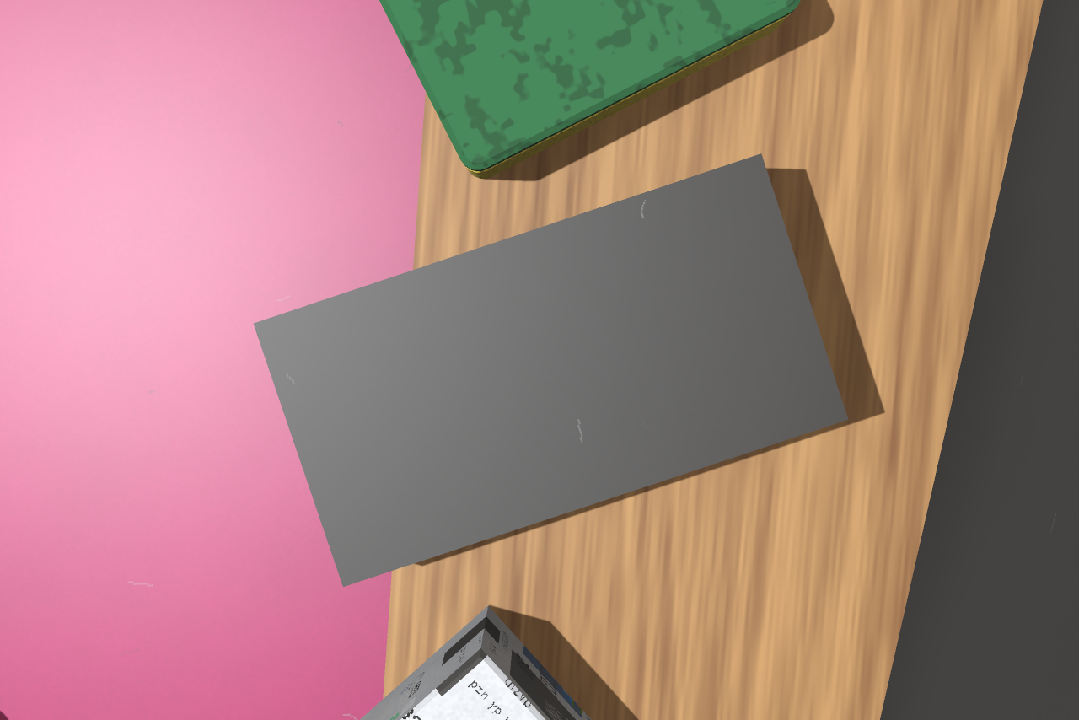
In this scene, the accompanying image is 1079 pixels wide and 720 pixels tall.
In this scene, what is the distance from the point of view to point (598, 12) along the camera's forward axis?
0.929 ft

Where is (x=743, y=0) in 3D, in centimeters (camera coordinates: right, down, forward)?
(3.1, -5.4, 28.3)

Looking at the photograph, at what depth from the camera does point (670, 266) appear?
27.9 cm

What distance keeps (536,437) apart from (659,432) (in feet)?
0.06

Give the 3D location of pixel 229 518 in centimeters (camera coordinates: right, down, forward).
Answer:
(-5.3, 2.7, 31.9)

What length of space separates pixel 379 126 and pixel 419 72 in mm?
33

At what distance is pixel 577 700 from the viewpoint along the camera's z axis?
31.8 centimetres

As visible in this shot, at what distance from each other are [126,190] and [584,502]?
0.10 meters

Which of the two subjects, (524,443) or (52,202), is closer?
(524,443)

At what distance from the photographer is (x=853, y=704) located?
1.043 feet

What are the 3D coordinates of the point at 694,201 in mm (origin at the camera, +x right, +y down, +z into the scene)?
(23, -24, 278)

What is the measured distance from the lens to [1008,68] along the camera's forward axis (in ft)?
1.03

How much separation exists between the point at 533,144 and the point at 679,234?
2.7cm

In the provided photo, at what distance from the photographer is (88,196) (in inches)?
12.45

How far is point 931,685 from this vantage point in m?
0.29

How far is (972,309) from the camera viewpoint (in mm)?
315

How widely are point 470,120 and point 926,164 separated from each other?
0.08m

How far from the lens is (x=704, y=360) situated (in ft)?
0.92

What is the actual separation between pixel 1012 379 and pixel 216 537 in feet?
0.44

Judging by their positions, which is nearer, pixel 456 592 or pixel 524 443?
pixel 524 443

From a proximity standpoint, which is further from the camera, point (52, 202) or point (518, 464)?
point (52, 202)
